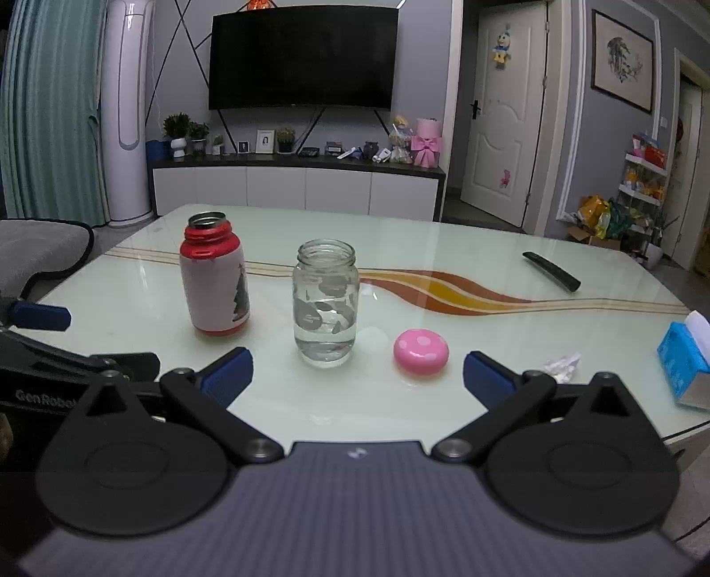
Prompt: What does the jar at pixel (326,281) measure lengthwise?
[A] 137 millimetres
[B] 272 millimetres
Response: [A] 137 millimetres

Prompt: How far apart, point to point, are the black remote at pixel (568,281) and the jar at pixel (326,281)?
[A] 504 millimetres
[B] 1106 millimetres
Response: [A] 504 millimetres

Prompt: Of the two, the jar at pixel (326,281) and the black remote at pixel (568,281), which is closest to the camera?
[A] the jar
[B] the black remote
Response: [A] the jar

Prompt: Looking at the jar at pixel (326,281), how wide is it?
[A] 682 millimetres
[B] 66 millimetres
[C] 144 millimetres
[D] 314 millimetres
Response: [B] 66 millimetres

